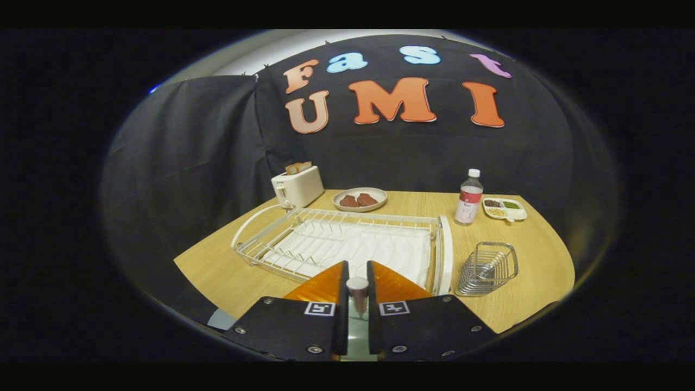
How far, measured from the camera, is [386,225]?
0.48 meters

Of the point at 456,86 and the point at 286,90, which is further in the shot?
the point at 286,90

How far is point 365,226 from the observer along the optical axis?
481 millimetres

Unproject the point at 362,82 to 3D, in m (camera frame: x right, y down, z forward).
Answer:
(0.042, -0.551, 0.554)

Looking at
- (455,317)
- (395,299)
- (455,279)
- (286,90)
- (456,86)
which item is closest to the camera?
(455,317)

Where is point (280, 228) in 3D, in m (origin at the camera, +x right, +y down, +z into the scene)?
(-0.226, 0.094, 0.530)

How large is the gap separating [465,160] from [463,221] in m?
0.31

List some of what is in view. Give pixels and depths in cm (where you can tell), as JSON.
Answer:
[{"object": "toaster", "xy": [297, 185], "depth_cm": 60.6}, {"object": "tabletop", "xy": [543, 255]}]

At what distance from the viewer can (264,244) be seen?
456 mm

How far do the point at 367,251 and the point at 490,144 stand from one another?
0.61m

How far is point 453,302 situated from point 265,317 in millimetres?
90

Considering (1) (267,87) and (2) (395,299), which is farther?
(1) (267,87)

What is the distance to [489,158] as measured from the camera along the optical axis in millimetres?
502

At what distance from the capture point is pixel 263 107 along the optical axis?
798 mm

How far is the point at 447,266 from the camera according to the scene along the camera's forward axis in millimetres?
181

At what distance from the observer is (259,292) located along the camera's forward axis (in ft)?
0.96

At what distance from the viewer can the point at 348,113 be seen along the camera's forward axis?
2.143 ft

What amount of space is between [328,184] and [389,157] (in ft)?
1.15
